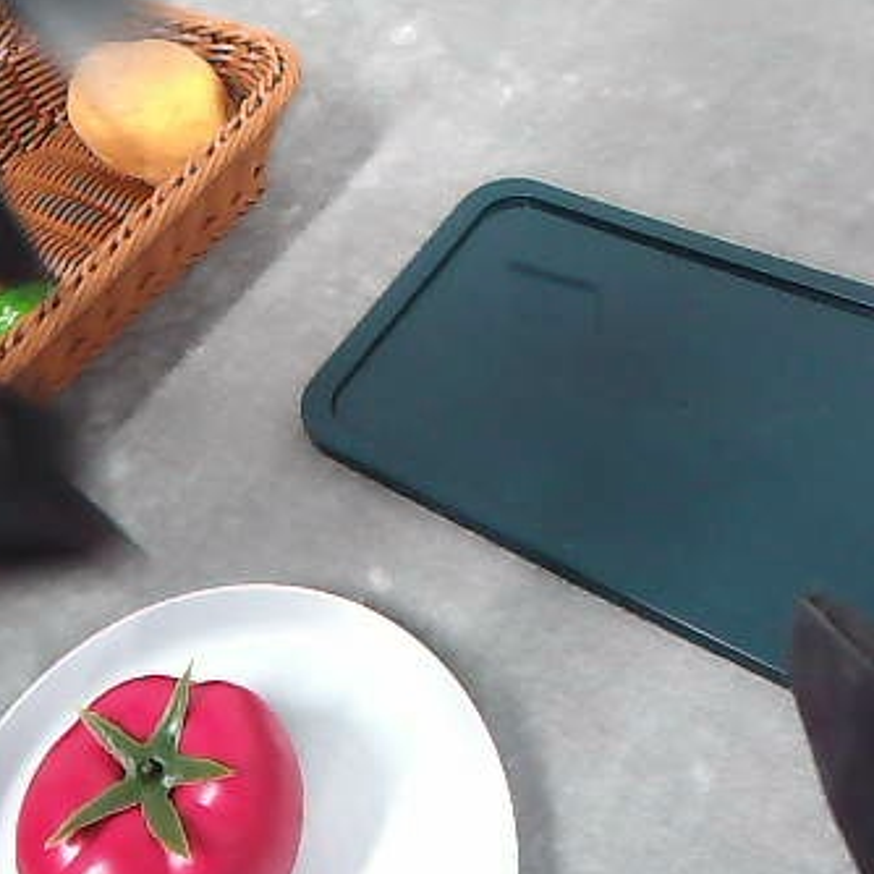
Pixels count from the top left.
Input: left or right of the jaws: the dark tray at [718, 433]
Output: My answer: right.
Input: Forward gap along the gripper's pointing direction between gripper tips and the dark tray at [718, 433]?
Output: 28.4 centimeters from the fingertips.
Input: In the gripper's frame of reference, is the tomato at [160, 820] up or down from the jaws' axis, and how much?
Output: Move 16.0 centimeters down.
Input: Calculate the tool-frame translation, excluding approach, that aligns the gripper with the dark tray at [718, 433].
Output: Shift 13.2 centimeters right and 11.0 centimeters down.
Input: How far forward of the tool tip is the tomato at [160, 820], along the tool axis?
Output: Around 14.6 centimeters forward.
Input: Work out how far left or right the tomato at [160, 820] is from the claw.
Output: Approximately 5.2 centimeters left.
